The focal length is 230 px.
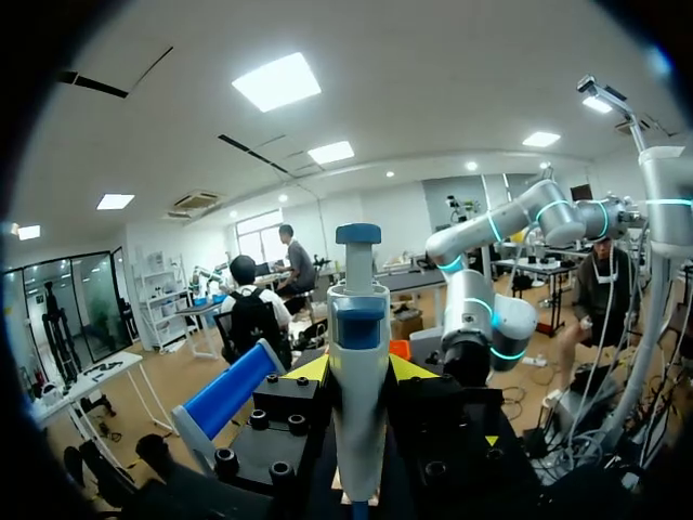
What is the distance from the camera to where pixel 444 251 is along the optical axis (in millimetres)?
668

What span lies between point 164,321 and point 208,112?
3.782 meters

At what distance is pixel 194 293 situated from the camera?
2487 mm

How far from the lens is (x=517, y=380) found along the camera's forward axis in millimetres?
1349

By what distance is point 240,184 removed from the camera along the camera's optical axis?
343.0cm

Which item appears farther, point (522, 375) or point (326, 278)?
point (326, 278)

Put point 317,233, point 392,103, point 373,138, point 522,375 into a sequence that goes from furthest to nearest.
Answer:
1. point 317,233
2. point 373,138
3. point 392,103
4. point 522,375

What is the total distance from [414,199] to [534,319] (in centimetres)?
536.3

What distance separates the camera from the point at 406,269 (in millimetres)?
3562

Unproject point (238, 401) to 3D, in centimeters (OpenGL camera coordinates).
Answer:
(-21.3, -23.4, -32.6)

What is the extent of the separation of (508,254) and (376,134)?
4.138 m

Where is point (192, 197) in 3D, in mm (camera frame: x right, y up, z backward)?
(-2873, 1281, -3095)

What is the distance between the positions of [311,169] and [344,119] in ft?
5.177

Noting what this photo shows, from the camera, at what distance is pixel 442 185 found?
5.211 meters

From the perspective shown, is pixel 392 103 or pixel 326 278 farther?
pixel 326 278

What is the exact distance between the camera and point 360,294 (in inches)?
3.25

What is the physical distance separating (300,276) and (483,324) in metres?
2.541

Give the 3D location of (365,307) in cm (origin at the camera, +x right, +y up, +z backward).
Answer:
(0.3, -1.2, -7.7)

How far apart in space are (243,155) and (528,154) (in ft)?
17.081

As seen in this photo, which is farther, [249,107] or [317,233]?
[317,233]

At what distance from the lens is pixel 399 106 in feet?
6.737

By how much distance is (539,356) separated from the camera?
1.435 m

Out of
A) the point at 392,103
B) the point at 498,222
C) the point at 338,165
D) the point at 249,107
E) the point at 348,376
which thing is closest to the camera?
the point at 348,376
